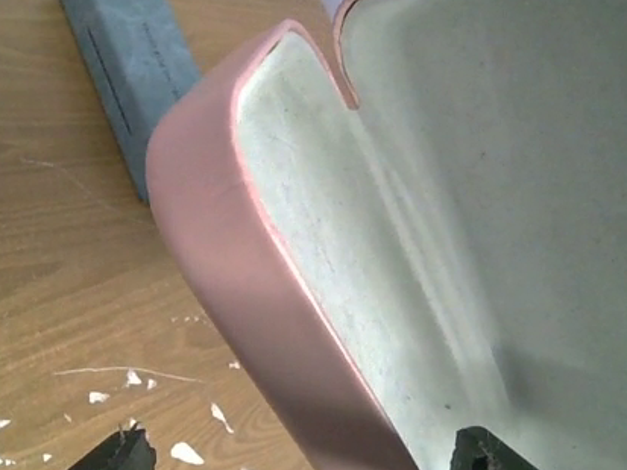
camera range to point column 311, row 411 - 9.3 cm
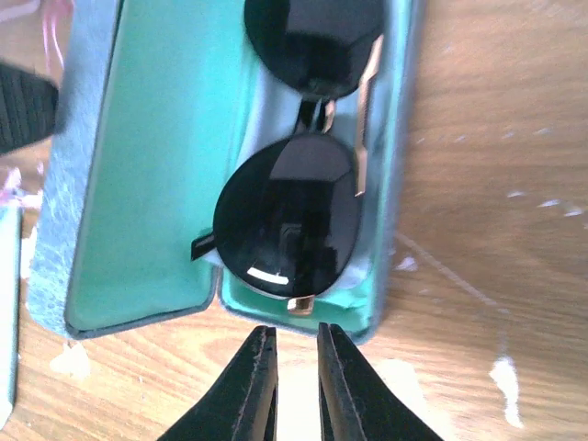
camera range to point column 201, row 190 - 14.0 cm
